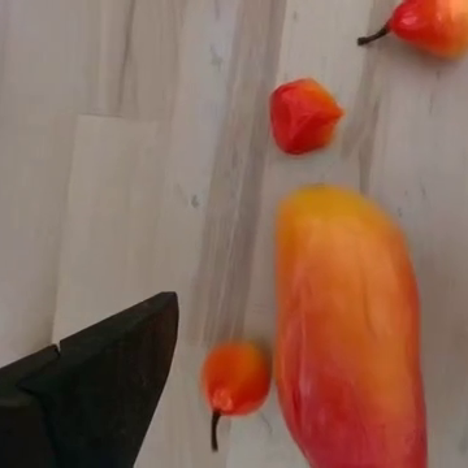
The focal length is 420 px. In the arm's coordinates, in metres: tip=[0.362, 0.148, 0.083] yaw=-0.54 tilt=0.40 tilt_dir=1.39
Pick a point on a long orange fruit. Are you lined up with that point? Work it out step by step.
Long orange fruit: at (350, 330)
Going straight down, the gripper lands at: (337, 294)
Offset right in the image ≈ 0.005 m
Offset up in the image ≈ -0.012 m
Image right, in the arm's axes = (cos(yaw), sin(yaw)) = (cos(-0.54), sin(-0.54)) = (0.858, -0.514)
Image up, in the arm's axes = (-sin(yaw), cos(yaw)) = (0.514, 0.858)
Move = offset right × image right + offset up × image up = 0.005 × (0.858, -0.514) + (-0.012) × (0.514, 0.858) = (-0.002, -0.013) m
Goal = tip + move = (0.362, 0.148) + (-0.002, -0.013) = (0.360, 0.135) m
Distance to move = √((-0.002)² + (-0.013)²) = 0.013 m
Lined up (within 0.02 m)? 0.013 < 0.02, so yes
